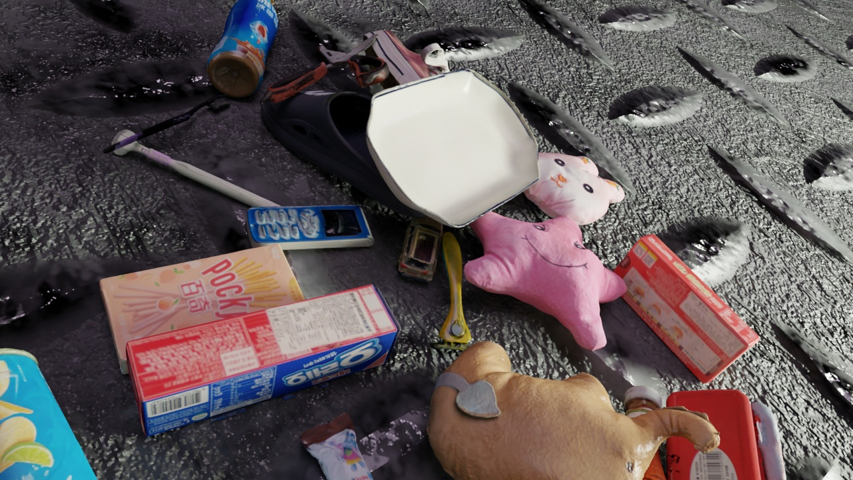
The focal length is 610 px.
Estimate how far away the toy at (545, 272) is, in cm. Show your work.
Edges: (472, 222), (610, 301)
True size ≈ 16.9 cm
Size in pixels = √((610 - 472)² + (301 - 222)²) = 159 px
Depth = focal length × true size / size in pixels = 610 × 16.9 / 159 = 64.8 cm
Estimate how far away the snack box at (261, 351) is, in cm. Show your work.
Edges: (133, 389), (389, 310)
True size ≈ 21.9 cm
Size in pixels = √((389 - 133)² + (389 - 310)²) = 268 px
Depth = focal length × true size / size in pixels = 610 × 21.9 / 268 = 49.8 cm
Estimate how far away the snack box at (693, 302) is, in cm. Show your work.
Edges: (626, 254), (732, 362)
True size ≈ 16.2 cm
Size in pixels = √((732 - 626)² + (362 - 254)²) = 151 px
Depth = focal length × true size / size in pixels = 610 × 16.2 / 151 = 65.4 cm
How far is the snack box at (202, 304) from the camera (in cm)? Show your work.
Edges: (110, 330), (285, 256)
True size ≈ 16.5 cm
Size in pixels = √((285 - 110)² + (330 - 256)²) = 190 px
Depth = focal length × true size / size in pixels = 610 × 16.5 / 190 = 53.0 cm
